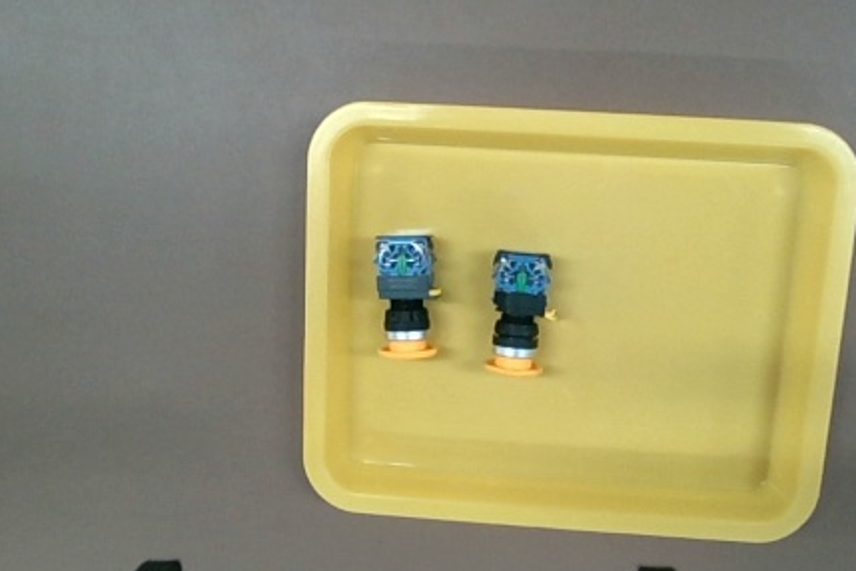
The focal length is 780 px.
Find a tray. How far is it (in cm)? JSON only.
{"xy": [697, 236], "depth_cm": 49.3}
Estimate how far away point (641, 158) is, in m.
0.49
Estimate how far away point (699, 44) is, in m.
0.47
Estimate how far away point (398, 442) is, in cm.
53.1
